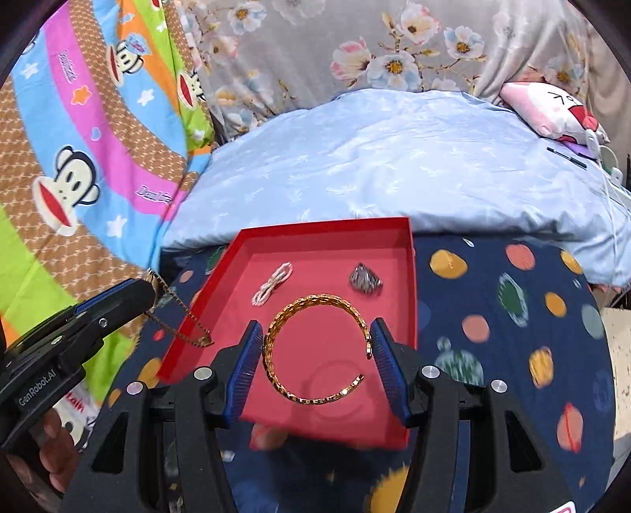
**From this vantage point, how far off is pixel (x=112, y=270), in mm? A rough figure will do. Don't use digits.**
three hundred eighty millimetres

**Work out how far pixel (x=460, y=188) is from the camera's viewpoint. Give it in mm. A rough figure will do. Don't use digits.**
three hundred sixteen millimetres

**How far does the camera sit from pixel (x=281, y=288), in mm? A rough figure will do. Don't use digits.**
three hundred twelve millimetres

**Of pixel (x=512, y=195) and pixel (x=206, y=120), is the latter farther from the camera?**
yes

**Tell me the distance between the camera and pixel (x=126, y=376). Give it in mm. A rough figure will do. Don't use digits.**
two hundred sixty-three millimetres

**depth from camera for pixel (x=303, y=358)
Give it in mm. A rough figure will do. Don't use digits.**
two hundred thirty-five millimetres

**Quick check: how far is pixel (x=512, y=195) from pixel (x=281, y=288), in mm? A rough figure will do. Don't use digits.**
three hundred seventy-six millimetres

